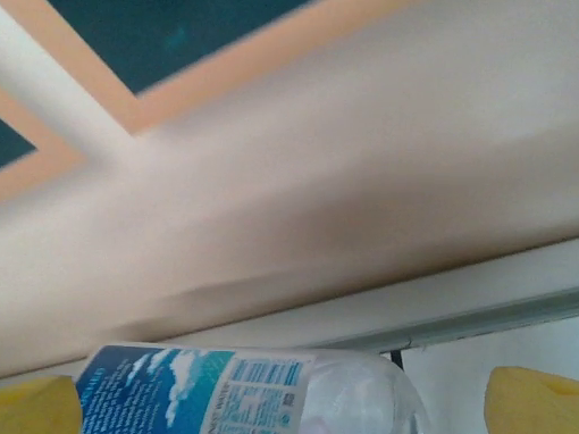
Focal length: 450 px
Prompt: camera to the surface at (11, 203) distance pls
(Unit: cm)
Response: 16.7

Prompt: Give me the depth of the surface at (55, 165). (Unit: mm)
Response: 152

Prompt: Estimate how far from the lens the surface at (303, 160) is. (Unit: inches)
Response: 6.0

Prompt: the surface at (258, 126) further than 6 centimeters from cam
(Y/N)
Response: Y

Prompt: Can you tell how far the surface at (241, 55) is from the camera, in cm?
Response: 12.2

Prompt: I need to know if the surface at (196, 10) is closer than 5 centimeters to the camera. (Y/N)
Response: N

